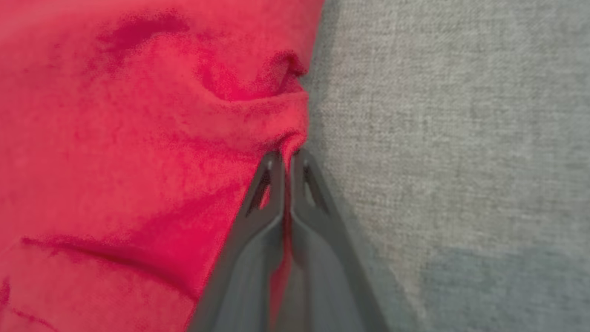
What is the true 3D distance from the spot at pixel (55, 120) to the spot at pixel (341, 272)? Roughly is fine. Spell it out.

Ten centimetres

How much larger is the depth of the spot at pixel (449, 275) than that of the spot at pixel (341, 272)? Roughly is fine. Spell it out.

Three centimetres

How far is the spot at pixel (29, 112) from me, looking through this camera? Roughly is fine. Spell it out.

Eleven centimetres

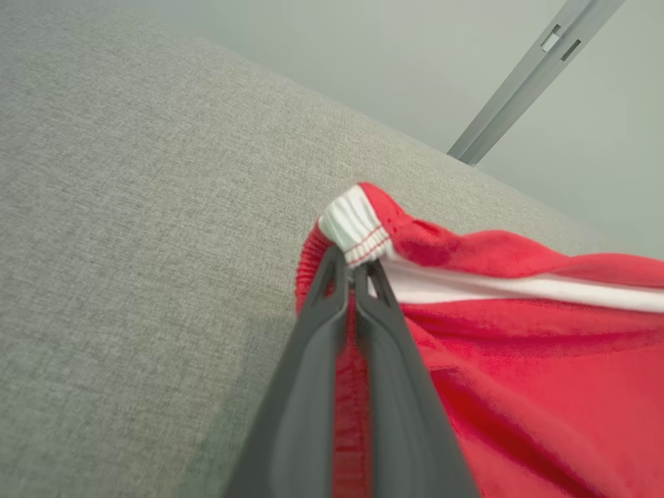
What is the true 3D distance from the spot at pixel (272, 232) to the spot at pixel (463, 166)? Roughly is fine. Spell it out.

Twenty-six centimetres

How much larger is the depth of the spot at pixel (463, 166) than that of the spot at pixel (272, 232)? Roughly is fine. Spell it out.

Seventeen centimetres

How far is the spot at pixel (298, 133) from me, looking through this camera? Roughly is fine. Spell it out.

Twenty-four centimetres

